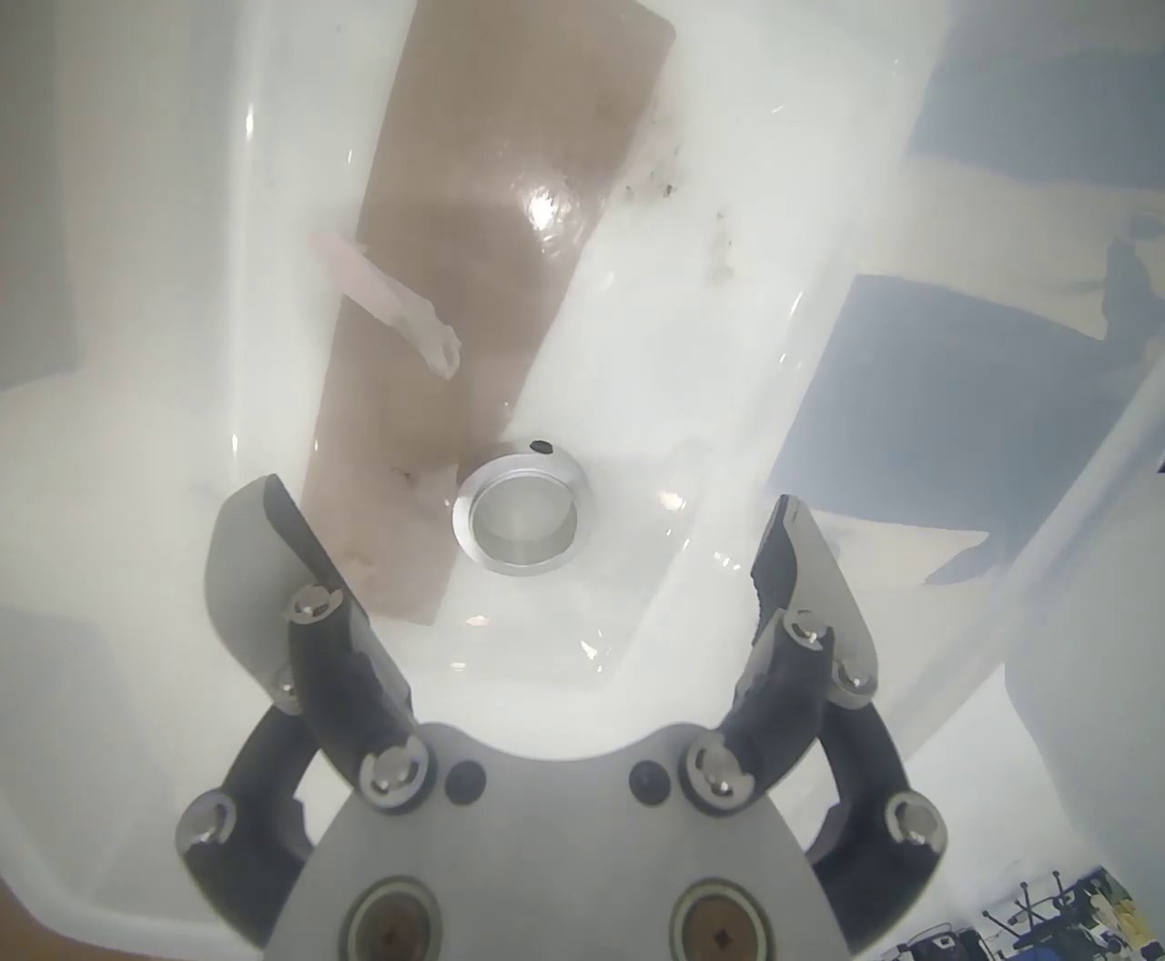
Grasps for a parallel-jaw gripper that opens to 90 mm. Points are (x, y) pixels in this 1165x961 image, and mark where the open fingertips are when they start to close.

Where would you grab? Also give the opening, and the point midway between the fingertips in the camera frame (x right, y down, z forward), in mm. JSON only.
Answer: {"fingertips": [[427, 509], [621, 504]], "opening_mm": 71, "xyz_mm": [-14, 10, 159]}

